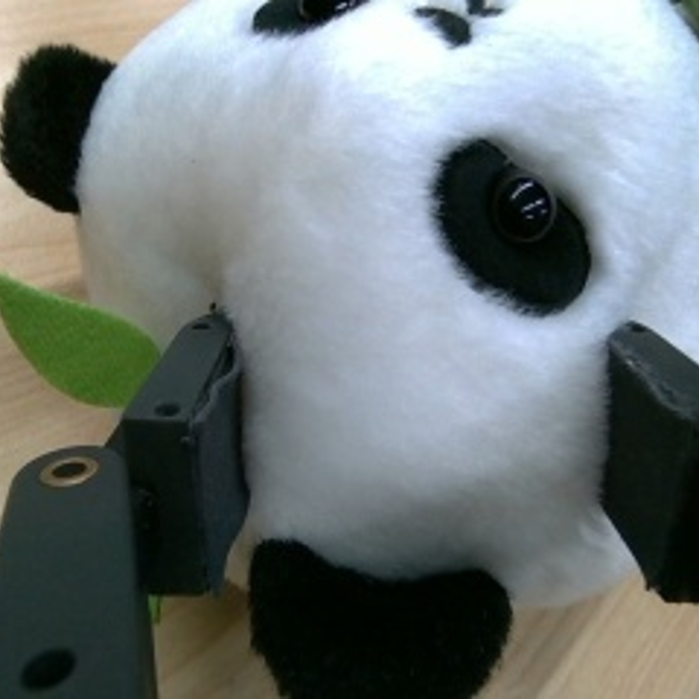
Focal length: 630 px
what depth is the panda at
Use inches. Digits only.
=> 3.6
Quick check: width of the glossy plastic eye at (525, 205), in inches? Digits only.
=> 0.4
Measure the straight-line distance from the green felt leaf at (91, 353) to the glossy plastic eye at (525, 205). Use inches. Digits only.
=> 3.6
